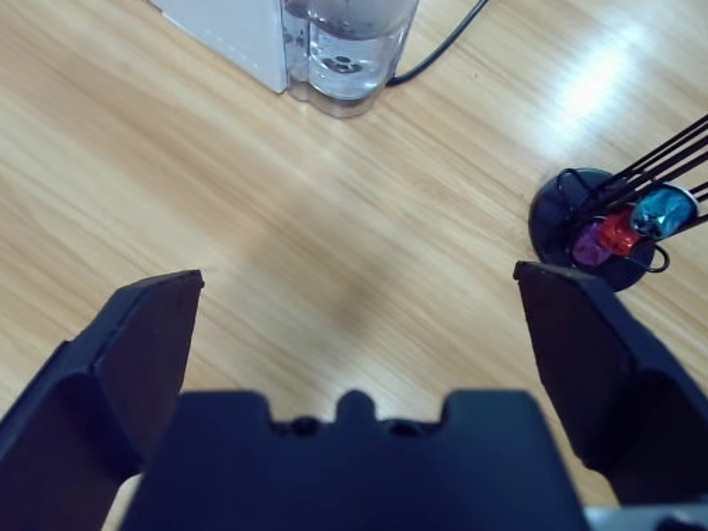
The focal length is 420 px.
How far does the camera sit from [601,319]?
0.09 meters

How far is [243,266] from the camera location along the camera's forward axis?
12.81 inches

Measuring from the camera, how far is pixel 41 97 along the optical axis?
13.41 inches

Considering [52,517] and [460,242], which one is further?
[460,242]

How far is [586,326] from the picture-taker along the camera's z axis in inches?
3.58

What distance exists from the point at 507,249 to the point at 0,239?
0.40 metres

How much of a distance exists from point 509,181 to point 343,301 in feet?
0.59

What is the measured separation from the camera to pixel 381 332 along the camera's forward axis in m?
0.32

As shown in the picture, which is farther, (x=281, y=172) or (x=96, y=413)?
(x=281, y=172)

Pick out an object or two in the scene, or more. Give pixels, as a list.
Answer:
- black cable (469,14)
- clear water tank (349,14)

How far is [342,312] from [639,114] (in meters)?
0.34

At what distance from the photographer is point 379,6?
10.26 inches

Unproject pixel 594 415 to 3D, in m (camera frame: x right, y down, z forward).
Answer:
(0.050, 0.031, 0.085)

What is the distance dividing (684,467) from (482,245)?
0.967 ft

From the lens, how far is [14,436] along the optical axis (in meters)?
0.06

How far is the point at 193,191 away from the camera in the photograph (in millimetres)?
336

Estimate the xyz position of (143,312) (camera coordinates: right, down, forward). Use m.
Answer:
(-0.046, 0.010, 0.092)

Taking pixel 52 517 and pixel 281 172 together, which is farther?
pixel 281 172
